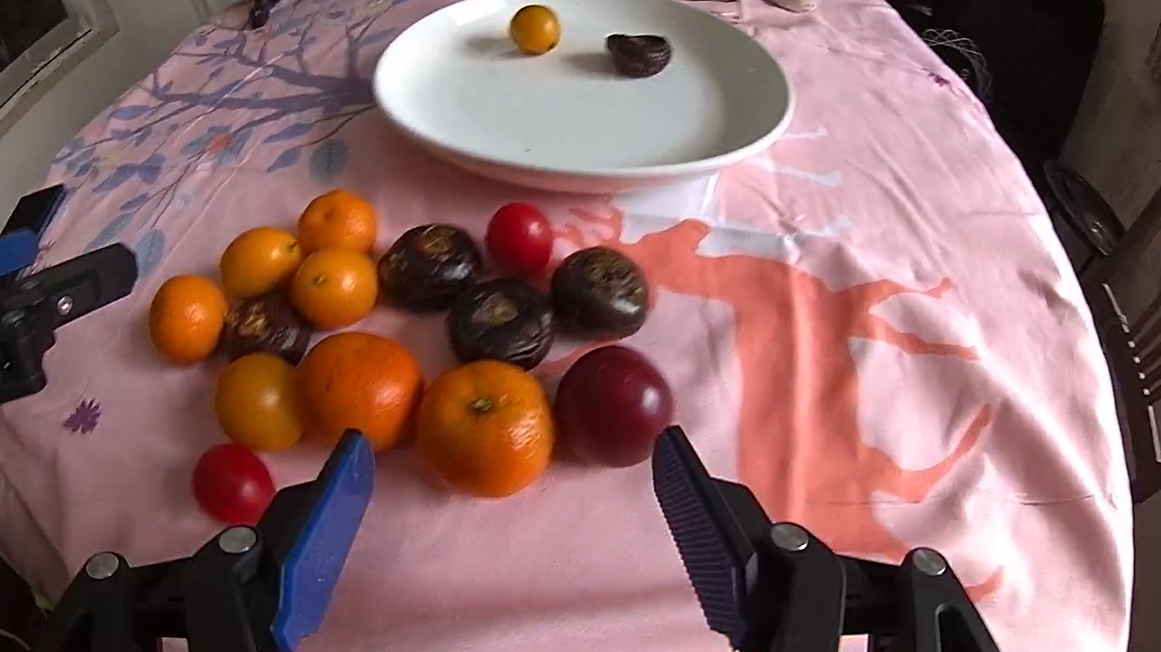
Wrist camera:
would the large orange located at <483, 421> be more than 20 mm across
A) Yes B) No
A) Yes
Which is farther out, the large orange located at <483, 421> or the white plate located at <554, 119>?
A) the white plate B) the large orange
A) the white plate
